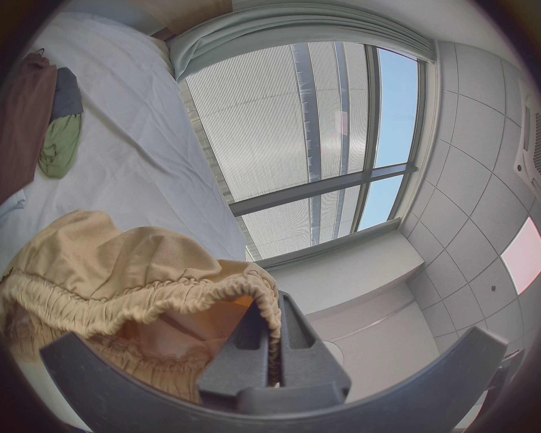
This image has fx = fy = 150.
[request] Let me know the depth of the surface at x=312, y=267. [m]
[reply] 2.02 m
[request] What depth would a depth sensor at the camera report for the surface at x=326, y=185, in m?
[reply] 1.51 m
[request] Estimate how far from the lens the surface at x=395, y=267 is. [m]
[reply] 1.72 m
